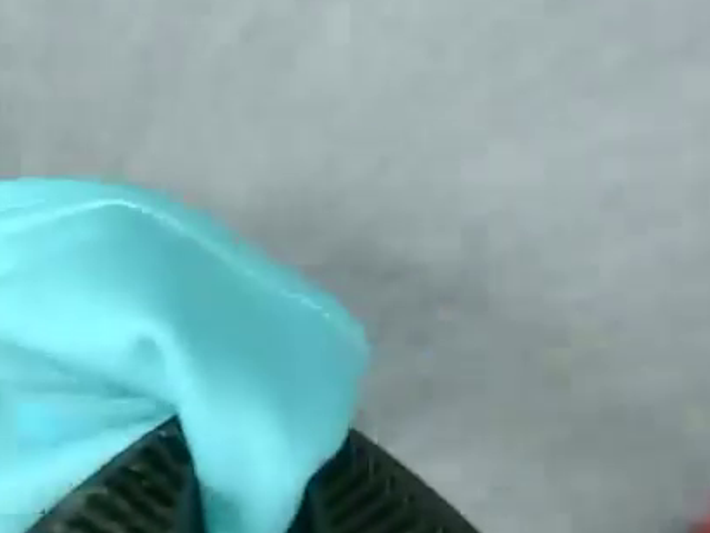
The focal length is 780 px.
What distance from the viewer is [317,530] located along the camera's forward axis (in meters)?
0.104

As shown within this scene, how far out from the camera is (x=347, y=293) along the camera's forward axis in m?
0.243

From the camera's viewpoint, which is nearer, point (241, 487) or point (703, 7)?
point (241, 487)

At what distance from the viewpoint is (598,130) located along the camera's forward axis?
0.853 feet

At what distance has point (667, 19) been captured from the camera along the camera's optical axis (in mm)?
266

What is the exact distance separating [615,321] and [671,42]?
0.092 metres

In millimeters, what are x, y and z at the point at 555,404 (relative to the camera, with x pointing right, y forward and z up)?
(63, 249, -43)

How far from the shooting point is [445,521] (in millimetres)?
101

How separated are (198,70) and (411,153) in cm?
7.1

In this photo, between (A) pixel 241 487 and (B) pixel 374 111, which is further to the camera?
(B) pixel 374 111

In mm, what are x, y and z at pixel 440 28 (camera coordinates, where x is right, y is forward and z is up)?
(27, 256, 75)

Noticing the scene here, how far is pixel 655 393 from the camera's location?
0.838ft

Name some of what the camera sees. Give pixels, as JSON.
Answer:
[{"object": "teal shirt", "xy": [30, 372]}]

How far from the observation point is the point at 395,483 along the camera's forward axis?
10.9cm

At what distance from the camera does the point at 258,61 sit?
0.814ft

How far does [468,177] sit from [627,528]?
121 mm
